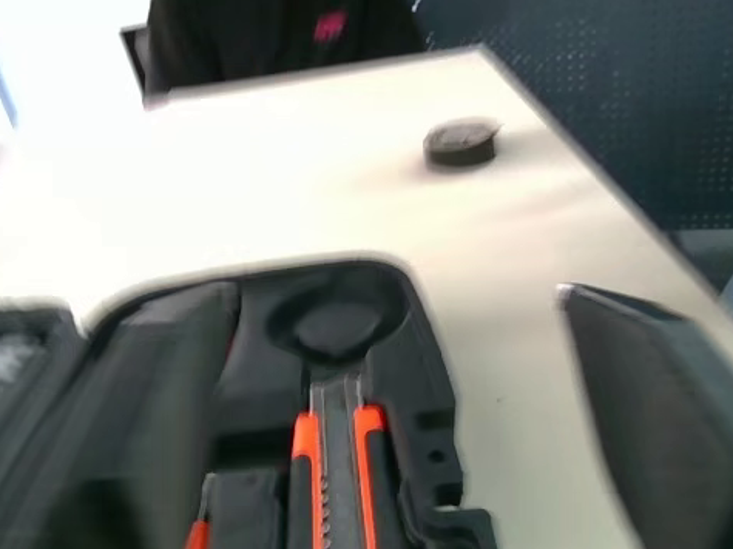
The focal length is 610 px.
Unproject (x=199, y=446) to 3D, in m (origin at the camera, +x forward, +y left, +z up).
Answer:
(0.085, 0.024, -0.024)

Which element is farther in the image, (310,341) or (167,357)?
(310,341)

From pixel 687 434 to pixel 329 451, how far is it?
0.404 feet

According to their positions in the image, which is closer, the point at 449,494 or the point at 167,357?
the point at 167,357

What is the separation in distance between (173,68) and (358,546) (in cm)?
97.2

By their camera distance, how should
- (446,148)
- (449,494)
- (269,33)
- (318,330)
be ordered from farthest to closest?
1. (269,33)
2. (446,148)
3. (318,330)
4. (449,494)

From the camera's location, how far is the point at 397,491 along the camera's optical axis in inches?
6.33

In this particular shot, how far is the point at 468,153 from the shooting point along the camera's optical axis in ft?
1.36

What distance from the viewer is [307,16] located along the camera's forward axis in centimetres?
95.6

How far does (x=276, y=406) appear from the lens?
0.20 meters

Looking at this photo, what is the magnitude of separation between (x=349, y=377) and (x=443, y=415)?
0.129 ft

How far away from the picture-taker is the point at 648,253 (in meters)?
0.29

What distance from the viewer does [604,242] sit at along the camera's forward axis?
30.2cm

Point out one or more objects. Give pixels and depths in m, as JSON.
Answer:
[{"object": "orange-black utility knife", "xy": [337, 495], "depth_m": 0.164}]

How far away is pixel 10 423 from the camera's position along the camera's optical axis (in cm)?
20.2

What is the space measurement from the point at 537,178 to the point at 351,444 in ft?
0.83

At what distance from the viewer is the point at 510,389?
0.22 metres

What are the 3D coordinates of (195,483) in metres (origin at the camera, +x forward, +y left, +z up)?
(0.083, 0.024, -0.029)
